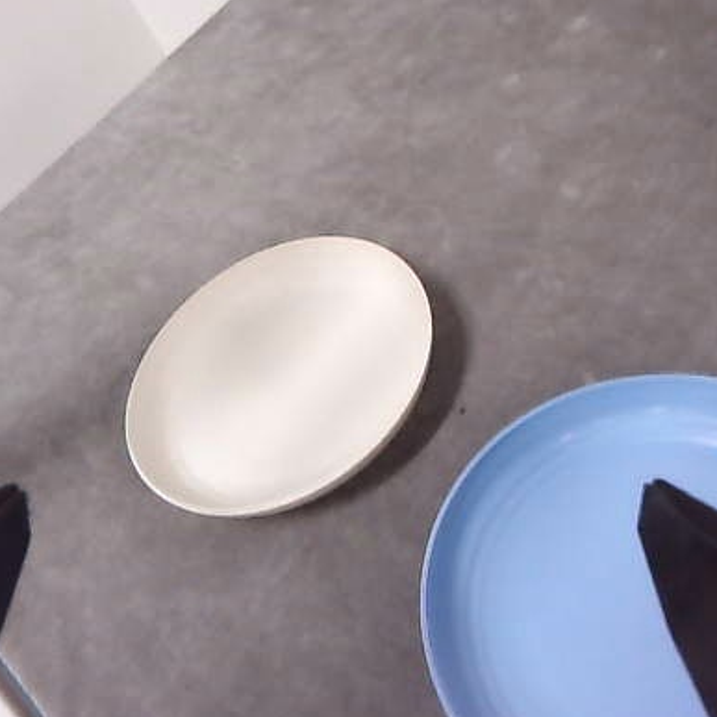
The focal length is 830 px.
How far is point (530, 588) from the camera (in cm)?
36.7
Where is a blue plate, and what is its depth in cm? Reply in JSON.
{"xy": [562, 571], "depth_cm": 36.7}
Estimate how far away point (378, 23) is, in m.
0.74
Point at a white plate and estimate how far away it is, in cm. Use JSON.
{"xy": [284, 373], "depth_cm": 50.7}
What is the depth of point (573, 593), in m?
0.36
